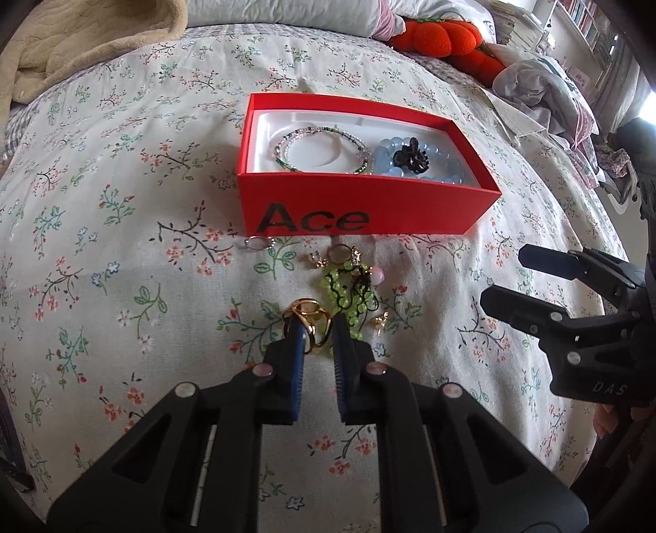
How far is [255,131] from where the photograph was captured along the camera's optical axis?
0.149 metres

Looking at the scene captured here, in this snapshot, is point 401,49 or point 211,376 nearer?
point 211,376

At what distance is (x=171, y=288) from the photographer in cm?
12.9

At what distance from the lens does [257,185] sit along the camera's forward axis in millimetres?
120

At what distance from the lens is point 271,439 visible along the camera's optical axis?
100 millimetres

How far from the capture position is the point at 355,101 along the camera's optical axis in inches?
6.58

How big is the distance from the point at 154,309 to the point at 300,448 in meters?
0.110

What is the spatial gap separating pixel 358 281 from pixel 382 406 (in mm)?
97

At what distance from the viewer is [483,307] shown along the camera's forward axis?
11.6cm

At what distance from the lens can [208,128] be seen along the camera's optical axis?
0.202m

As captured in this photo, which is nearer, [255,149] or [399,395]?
[399,395]

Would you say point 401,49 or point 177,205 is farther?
point 401,49

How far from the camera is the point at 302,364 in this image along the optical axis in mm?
85

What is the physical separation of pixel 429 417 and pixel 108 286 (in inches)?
6.88

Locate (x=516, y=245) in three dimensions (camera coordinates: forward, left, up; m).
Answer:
(0.205, -0.212, 0.013)

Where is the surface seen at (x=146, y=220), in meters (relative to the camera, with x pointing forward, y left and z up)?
(0.142, 0.116, 0.025)

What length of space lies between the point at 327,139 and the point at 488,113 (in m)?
0.482

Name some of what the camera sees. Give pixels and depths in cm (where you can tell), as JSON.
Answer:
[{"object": "green bead bracelet", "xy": [349, 287]}, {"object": "orange plush pumpkin", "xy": [443, 35]}, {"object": "thin beaded bracelet", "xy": [323, 148]}, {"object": "red open box", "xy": [369, 197], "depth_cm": 13.8}, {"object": "silver ring", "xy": [256, 243]}]
